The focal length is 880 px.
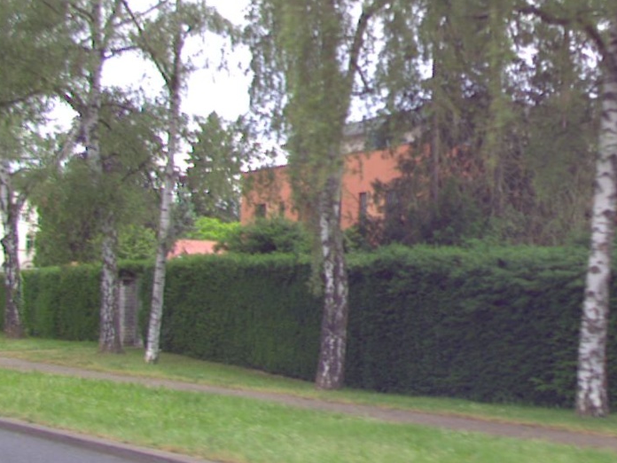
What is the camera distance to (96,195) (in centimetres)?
2241

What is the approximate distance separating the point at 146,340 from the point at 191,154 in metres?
5.40

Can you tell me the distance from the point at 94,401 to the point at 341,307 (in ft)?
18.1

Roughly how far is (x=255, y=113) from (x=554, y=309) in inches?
244

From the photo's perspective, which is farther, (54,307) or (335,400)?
(54,307)

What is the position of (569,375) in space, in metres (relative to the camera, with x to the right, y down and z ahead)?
(4.32, 2.33, 14.15)

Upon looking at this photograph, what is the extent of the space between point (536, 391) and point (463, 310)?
2.15 meters

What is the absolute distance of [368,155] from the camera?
648 inches

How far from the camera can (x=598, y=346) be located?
13655 millimetres

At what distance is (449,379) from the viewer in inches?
649

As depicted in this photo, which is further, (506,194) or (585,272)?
(506,194)

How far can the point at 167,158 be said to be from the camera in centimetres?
2339

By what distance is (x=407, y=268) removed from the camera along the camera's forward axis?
17491 mm

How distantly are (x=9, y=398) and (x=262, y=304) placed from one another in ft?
29.1

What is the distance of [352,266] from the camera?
18268 millimetres

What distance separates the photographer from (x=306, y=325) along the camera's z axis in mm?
20152

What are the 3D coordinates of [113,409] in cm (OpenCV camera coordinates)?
(-229, 208, 1115)

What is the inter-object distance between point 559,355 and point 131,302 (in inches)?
706

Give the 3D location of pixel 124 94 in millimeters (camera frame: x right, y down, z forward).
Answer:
(-4820, -3578, 25381)

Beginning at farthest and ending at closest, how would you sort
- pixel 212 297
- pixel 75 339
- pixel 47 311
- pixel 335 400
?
pixel 47 311 → pixel 75 339 → pixel 212 297 → pixel 335 400

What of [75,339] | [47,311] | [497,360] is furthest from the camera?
[47,311]

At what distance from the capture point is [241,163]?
56.0 feet

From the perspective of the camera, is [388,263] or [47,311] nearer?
[388,263]
